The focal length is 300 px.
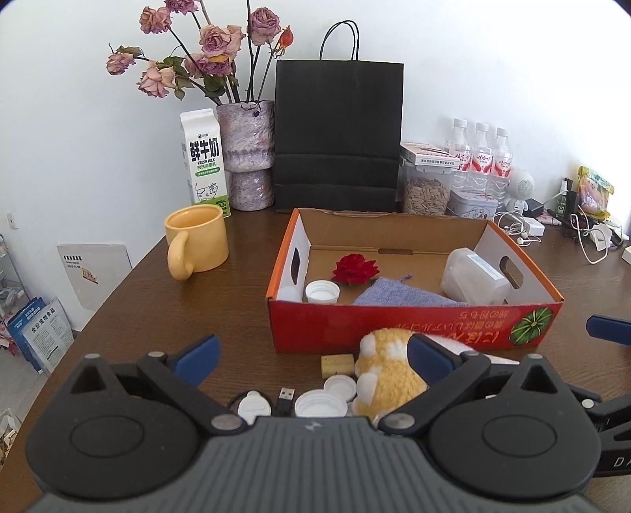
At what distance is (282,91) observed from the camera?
1.654ft

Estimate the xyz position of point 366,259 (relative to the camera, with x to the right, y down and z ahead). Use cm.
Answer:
(8.2, -0.6, 45.3)

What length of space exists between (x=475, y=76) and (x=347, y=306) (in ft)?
2.177

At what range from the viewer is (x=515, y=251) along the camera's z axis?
13.77 inches

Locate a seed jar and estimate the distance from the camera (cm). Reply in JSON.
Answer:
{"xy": [426, 190], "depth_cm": 57.1}

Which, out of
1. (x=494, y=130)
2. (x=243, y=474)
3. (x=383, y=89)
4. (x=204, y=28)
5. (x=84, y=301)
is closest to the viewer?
(x=243, y=474)

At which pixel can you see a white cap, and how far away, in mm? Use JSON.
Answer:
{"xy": [322, 291], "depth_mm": 356}

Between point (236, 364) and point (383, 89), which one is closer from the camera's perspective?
point (236, 364)

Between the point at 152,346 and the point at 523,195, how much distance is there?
83.1cm

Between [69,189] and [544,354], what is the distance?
4.220ft

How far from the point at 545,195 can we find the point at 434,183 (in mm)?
433

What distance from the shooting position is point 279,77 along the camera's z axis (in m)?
0.492

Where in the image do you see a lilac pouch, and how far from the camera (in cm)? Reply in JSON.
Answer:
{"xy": [398, 294], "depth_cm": 35.5}

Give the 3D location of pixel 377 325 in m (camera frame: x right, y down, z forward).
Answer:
(0.058, 0.057, 0.262)

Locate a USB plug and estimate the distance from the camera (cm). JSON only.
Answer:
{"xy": [286, 397], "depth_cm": 24.3}

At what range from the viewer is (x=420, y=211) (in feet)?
1.956

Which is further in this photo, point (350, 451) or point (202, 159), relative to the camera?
point (202, 159)

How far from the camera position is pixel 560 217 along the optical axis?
0.617 meters

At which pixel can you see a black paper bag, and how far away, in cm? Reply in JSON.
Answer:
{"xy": [339, 134], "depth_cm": 53.9}

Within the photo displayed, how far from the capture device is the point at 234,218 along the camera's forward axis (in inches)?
23.85

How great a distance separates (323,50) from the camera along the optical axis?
527 millimetres

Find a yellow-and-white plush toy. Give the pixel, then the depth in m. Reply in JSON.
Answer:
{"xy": [389, 375], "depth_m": 0.196}

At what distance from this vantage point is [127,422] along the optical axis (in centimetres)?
5.0
